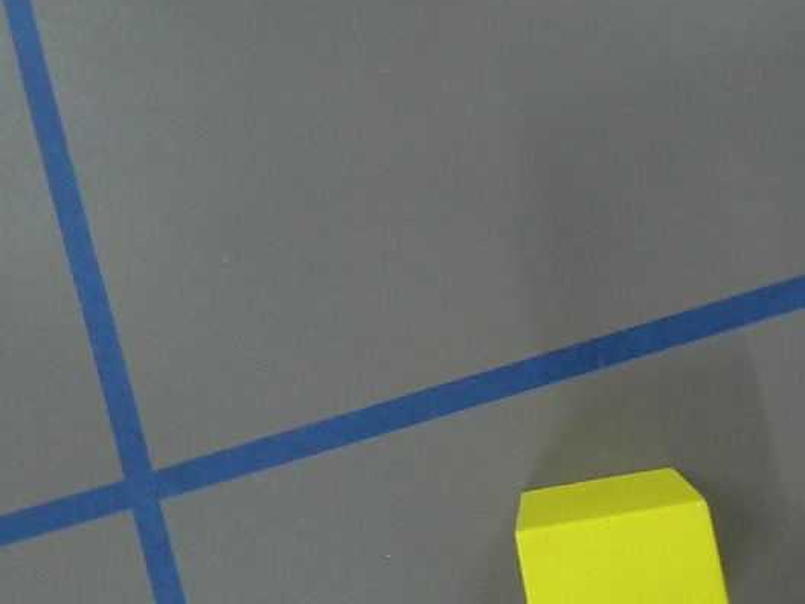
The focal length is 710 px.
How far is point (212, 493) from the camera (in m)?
0.245
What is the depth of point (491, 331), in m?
0.239
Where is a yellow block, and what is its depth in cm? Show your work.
Location: (618, 554)
Endpoints: (526, 589), (718, 556)
Span in pixels = sqrt((718 - 526)**2 + (589 - 556)**2) = 195 px
Physical span ~ 5.0 cm
Depth = focal length * physical span / span in pixels = 710 * 5.0 / 195 = 18.2 cm
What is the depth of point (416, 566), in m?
0.238
